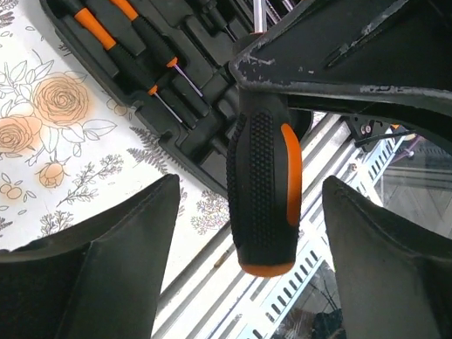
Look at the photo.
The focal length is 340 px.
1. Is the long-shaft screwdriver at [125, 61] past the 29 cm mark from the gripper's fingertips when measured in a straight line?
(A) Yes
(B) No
B
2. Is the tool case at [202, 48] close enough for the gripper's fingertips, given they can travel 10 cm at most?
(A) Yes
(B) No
B
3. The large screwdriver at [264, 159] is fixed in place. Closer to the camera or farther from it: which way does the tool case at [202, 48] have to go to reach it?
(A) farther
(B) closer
B
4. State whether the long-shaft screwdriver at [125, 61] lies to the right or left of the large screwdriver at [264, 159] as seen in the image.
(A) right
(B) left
B
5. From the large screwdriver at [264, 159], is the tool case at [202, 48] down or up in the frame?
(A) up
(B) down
A
